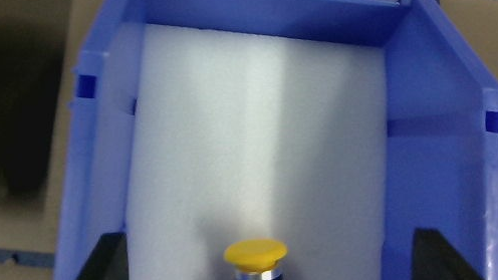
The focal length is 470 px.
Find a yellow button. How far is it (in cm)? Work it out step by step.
Pixel: (256, 254)
Edges: (224, 255), (285, 255)
Span in pixels = 285 - 224 = 61 px
True span: about 3.7 cm
Distance from the camera = focal length * true span / span in pixels = 470 * 3.7 / 61 = 28.5 cm
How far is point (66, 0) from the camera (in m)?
0.355
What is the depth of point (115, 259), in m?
0.131
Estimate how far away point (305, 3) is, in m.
0.303
